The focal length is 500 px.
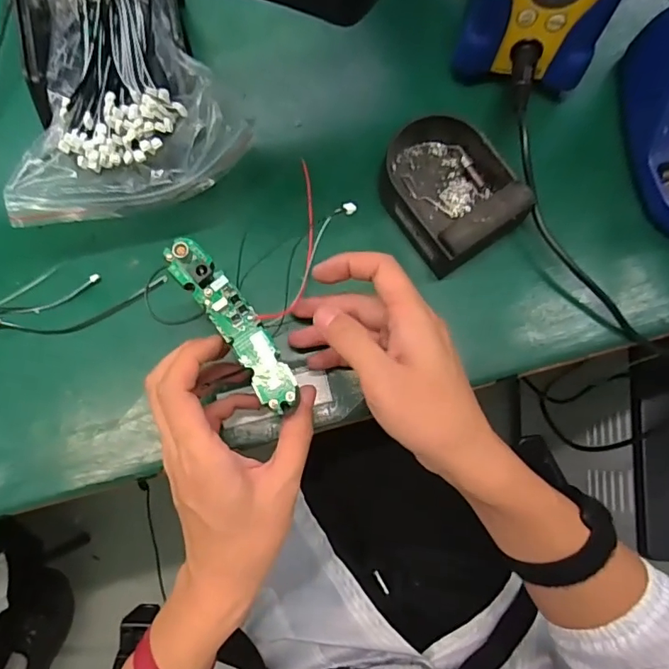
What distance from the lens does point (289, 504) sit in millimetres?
282

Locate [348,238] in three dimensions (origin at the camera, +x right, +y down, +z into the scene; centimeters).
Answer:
(0.8, -6.9, 40.3)

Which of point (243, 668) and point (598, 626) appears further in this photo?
point (243, 668)

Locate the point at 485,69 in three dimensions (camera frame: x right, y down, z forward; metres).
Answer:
(0.109, -0.191, 0.419)

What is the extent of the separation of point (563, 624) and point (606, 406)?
0.566 meters

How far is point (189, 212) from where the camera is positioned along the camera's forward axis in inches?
15.82

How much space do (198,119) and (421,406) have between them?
0.761ft

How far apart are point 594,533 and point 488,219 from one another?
0.214 metres

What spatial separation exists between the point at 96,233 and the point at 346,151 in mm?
203

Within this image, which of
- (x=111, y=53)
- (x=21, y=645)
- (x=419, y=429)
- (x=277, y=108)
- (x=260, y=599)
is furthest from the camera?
(x=21, y=645)

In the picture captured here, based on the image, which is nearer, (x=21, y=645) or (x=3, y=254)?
(x=3, y=254)

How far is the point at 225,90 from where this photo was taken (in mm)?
423

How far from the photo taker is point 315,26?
45.4 cm

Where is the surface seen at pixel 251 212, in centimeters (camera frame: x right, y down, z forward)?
(-6.8, -9.1, 41.0)

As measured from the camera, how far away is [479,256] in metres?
0.397

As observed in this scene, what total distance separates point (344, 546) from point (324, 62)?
0.418m

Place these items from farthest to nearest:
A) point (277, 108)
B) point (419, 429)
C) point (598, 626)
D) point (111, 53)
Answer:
point (277, 108), point (111, 53), point (598, 626), point (419, 429)

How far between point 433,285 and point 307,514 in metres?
0.264

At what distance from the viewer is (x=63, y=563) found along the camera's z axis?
3.274ft

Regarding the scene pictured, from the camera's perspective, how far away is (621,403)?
2.476 feet

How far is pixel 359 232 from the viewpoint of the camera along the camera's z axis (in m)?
0.404

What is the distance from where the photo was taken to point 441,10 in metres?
0.454

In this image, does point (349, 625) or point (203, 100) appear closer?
point (203, 100)
